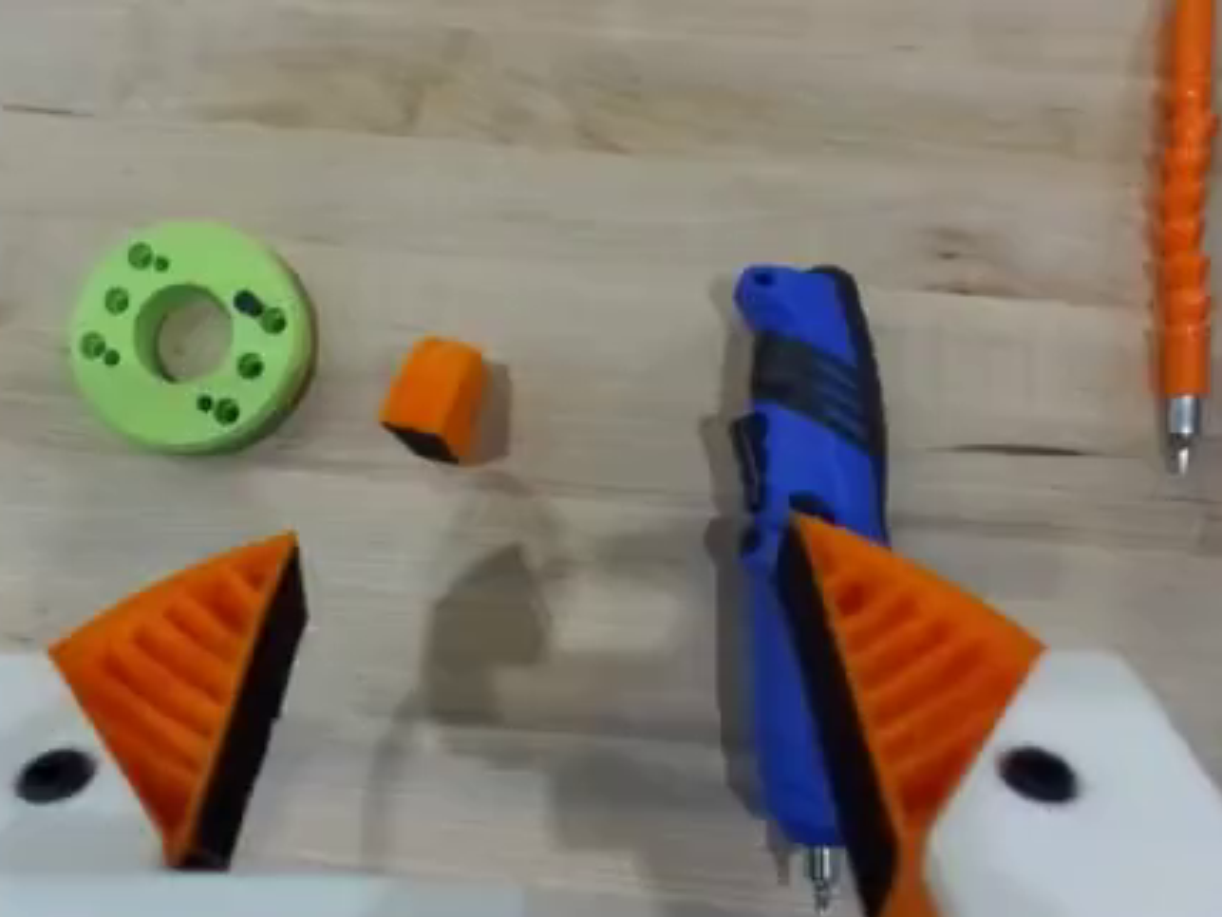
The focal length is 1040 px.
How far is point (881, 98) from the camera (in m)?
0.410
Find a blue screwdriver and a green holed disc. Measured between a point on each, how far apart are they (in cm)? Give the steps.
Blue screwdriver: at (810, 428), depth ≈ 36.3 cm
Green holed disc: at (183, 257), depth ≈ 39.4 cm
Offset across the image ≈ 23.8 cm
Depth offset = 39.4 - 36.3 = 3.1 cm
Total distance = √(offset across the image² + depth offset²) = √(23.8² + 3.1²) = 24.0 cm
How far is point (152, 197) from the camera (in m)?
0.418
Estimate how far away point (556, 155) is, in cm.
41.3
